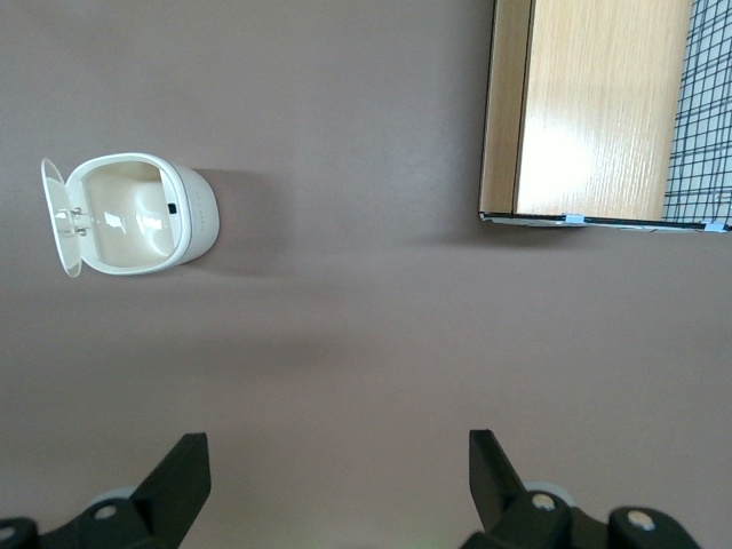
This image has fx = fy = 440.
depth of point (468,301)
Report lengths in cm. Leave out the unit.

63.0

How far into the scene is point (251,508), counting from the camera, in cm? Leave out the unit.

68.2

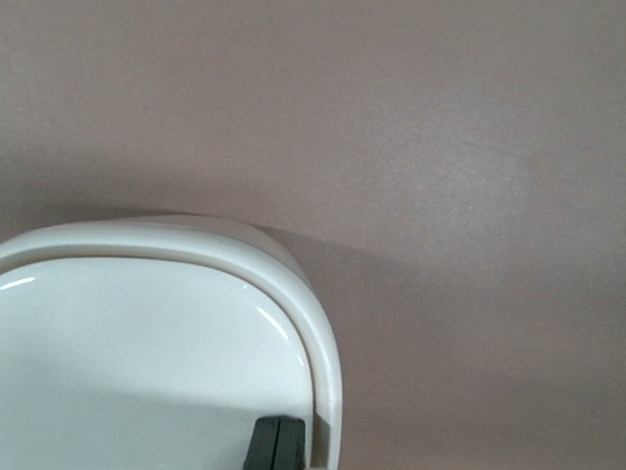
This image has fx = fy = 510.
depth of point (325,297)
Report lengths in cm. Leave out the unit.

28.4

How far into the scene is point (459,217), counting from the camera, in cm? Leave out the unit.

28.2

